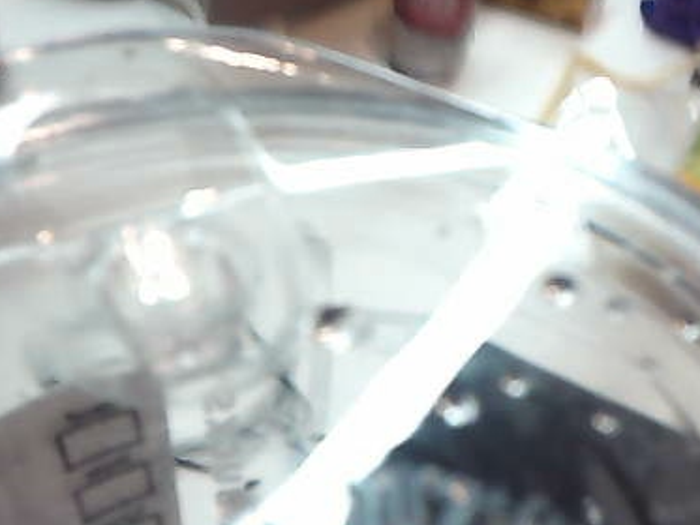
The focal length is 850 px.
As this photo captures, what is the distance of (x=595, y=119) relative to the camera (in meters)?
0.768

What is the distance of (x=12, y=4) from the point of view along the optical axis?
0.807m

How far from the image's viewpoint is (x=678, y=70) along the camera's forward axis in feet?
2.887

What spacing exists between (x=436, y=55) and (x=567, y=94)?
133 millimetres

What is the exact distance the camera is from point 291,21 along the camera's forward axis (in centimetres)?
82.8

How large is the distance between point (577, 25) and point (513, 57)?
0.118 meters

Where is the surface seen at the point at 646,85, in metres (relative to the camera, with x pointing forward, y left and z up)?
(0.843, -0.288, 0.171)

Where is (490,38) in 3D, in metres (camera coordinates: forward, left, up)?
(0.910, -0.147, 0.232)

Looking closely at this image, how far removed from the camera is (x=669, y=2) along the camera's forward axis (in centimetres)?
95.9

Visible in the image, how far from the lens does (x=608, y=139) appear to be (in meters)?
0.740

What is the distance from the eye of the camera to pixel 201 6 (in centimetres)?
72.6

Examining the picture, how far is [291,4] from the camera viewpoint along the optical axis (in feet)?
2.676

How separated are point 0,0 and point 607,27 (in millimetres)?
627

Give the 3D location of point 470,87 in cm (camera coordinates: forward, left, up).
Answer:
(81.2, -11.2, 16.3)

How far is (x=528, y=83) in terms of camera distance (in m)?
0.837
